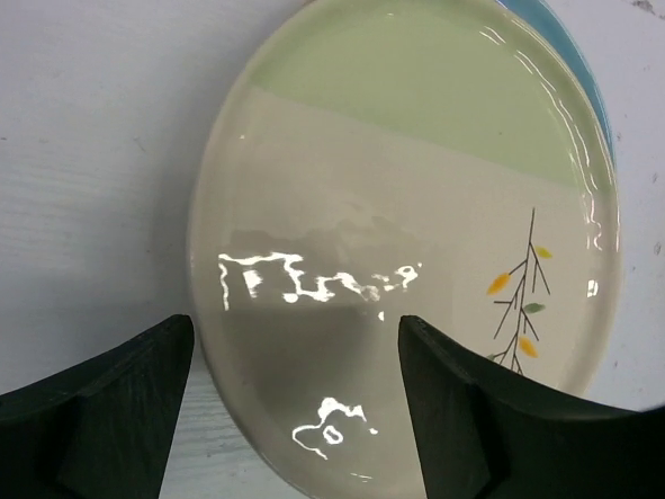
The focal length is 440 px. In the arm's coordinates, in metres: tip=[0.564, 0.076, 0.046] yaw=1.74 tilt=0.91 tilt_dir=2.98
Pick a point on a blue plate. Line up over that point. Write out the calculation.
Blue plate: pixel (564, 45)
Spot straight below the gripper: (272, 316)
Offset right in the picture ≈ 0.156 m
Offset up in the picture ≈ 0.132 m
Picture right, in the arm's axes = (cos(yaw), sin(yaw)) = (cos(1.74), sin(1.74)) = (-0.168, 0.986)
Picture up, in the arm's axes = (-sin(yaw), cos(yaw)) = (-0.986, -0.168)
Move = offset right · picture right + offset up · picture up = 0.156 · (-0.168, 0.986) + 0.132 · (-0.986, -0.168) = (-0.156, 0.132) m
Target = tip + move = (0.564, 0.076) + (-0.156, 0.132) = (0.408, 0.208) m
Distance to move = √((-0.156)² + 0.132²) = 0.204 m
Lined up already (within 0.02 m)? 0.204 ≥ 0.02, so no
